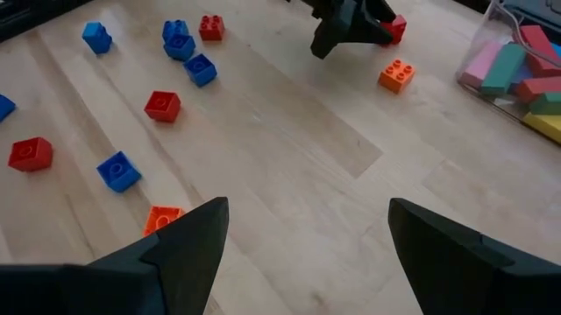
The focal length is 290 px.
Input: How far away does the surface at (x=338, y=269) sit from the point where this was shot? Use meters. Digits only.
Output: 0.269
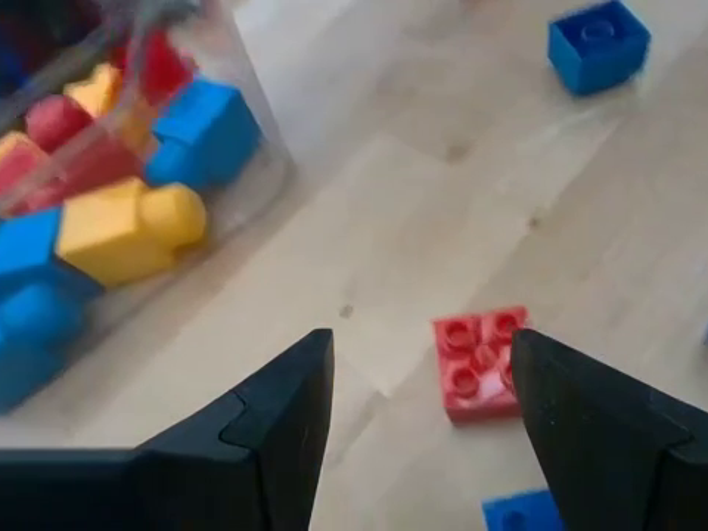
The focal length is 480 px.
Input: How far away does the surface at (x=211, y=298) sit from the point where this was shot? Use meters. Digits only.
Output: 0.222
